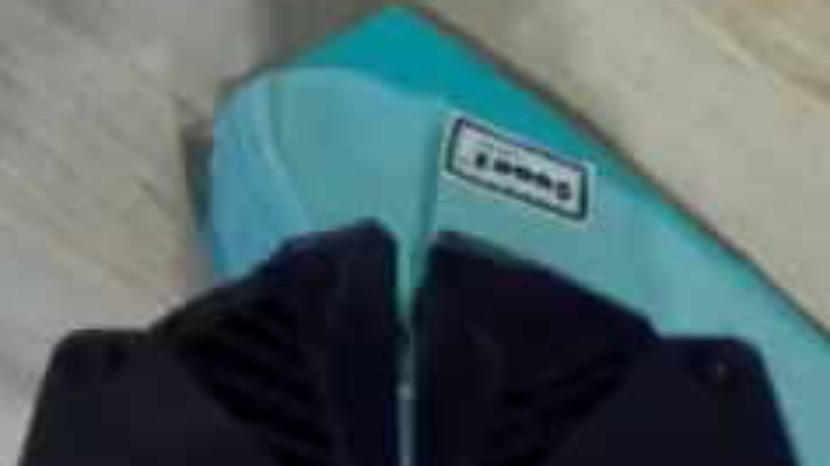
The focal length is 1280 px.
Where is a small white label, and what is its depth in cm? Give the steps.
Pixel: (495, 159)
Endpoints: (445, 142), (588, 198)
Span in pixels = √((588 − 445)² + (198 − 142)²) = 154 px
Physical span ≈ 3.3 cm
Depth = focal length × physical span / span in pixels = 1280 × 3.3 / 154 = 27.4 cm
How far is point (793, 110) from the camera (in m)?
0.324
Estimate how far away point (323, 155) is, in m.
0.259
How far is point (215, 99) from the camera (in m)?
0.304
